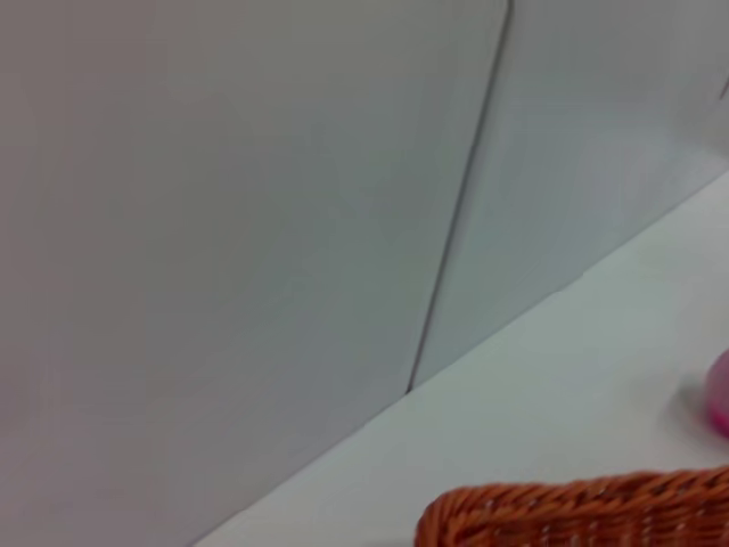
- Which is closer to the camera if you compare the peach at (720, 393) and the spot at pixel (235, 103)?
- the spot at pixel (235, 103)
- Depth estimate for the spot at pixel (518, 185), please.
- 39.3 centimetres
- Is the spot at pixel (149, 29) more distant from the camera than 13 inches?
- no
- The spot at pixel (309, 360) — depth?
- 32.1 centimetres
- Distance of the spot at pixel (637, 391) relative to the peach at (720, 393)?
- 4.8 centimetres
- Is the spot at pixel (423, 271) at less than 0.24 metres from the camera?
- no
